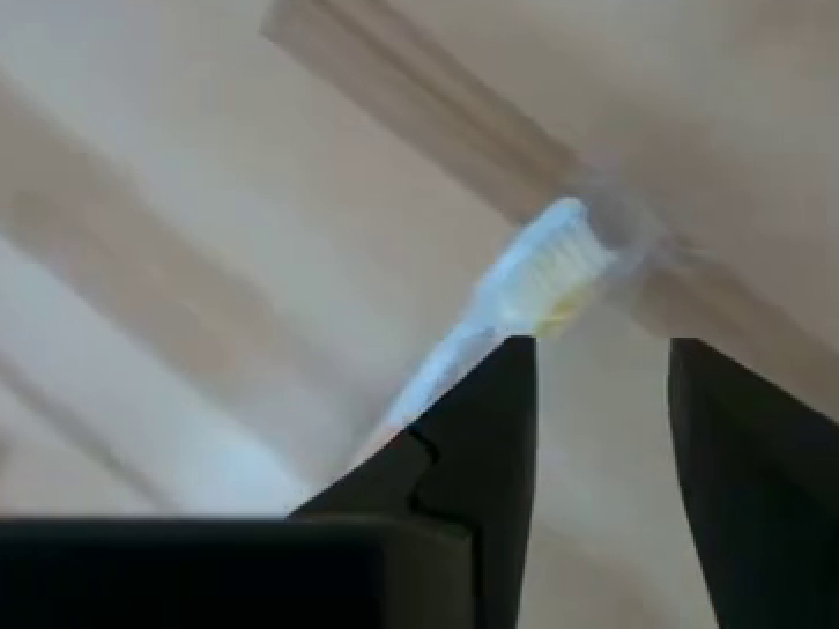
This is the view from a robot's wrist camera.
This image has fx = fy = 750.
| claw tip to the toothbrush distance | 0.044 m |
